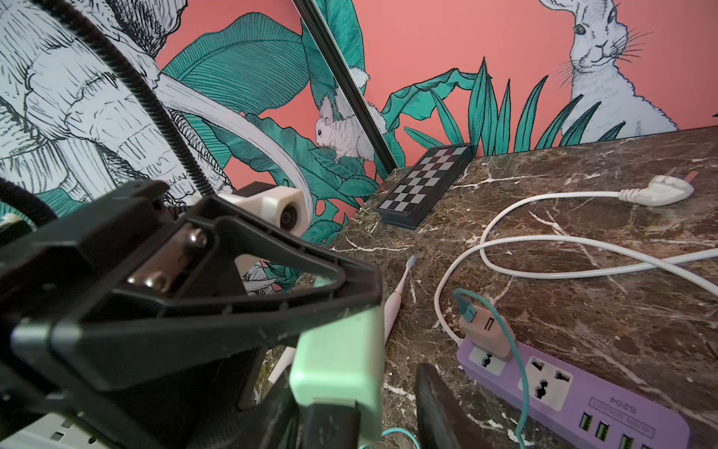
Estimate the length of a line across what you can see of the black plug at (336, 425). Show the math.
Actual span ≈ 1.6 cm
Edges: (300, 425), (359, 425)
Apparent span = 359 − 300 = 59 px
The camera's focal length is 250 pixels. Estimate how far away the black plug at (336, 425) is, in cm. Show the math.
Depth = focal length × actual span / apparent span = 250 × 1.6 / 59 = 6.8 cm
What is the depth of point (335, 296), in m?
0.079
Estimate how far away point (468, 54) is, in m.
0.483
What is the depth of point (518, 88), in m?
0.464
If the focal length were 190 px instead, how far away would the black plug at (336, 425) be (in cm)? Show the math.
Depth = focal length × actual span / apparent span = 190 × 1.6 / 59 = 5.2 cm
